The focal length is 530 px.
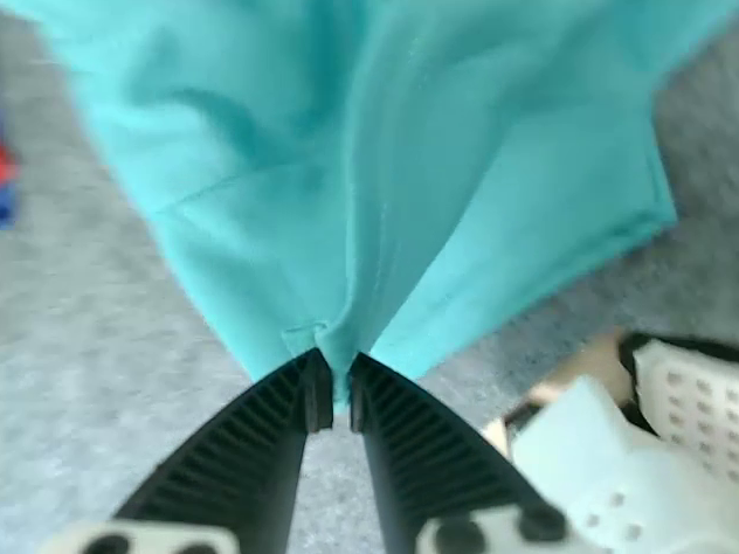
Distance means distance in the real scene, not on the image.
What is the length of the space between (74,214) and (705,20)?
209mm

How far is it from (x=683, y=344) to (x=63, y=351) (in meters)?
0.224

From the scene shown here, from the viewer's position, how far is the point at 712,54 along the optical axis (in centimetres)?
16.4

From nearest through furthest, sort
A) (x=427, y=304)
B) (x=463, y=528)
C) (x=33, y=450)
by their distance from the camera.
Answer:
(x=463, y=528)
(x=427, y=304)
(x=33, y=450)

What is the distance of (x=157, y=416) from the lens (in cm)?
21.7

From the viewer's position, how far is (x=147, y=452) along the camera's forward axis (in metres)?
0.226

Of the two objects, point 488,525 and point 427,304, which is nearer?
point 488,525

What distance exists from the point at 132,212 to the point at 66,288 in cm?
4.2

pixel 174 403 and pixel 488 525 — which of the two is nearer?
pixel 488 525

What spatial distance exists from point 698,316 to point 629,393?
38 millimetres

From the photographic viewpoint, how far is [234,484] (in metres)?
0.088

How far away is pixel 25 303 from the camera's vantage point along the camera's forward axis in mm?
200

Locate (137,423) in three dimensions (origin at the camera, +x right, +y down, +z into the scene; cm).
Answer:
(-9.5, 6.0, 21.9)

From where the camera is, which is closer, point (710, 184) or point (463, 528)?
point (463, 528)

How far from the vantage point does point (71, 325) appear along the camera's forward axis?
7.95 inches

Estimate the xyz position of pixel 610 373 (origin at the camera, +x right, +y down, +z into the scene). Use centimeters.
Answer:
(8.1, 3.2, 18.2)

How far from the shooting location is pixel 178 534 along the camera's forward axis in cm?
7.3

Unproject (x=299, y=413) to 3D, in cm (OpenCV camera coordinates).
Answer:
(-1.5, 2.9, 11.2)

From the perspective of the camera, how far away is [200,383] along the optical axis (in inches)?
8.29

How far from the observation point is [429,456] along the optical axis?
96mm

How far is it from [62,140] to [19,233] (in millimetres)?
40

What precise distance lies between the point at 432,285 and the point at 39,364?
0.524 feet

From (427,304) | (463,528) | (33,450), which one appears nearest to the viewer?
(463,528)
